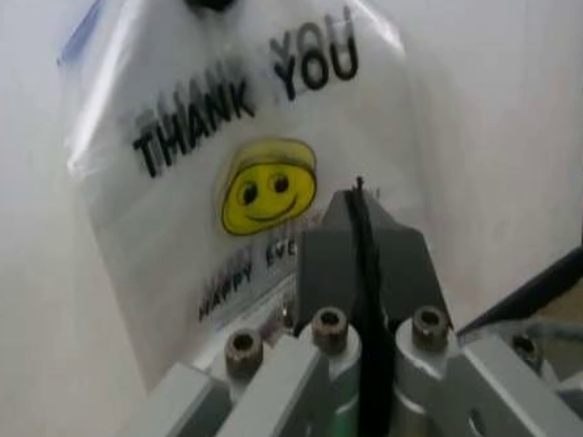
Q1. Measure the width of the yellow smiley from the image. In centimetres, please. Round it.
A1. ~9 centimeters

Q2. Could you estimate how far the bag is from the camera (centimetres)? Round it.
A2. ~42 centimeters

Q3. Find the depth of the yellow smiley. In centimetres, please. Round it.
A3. ~45 centimeters

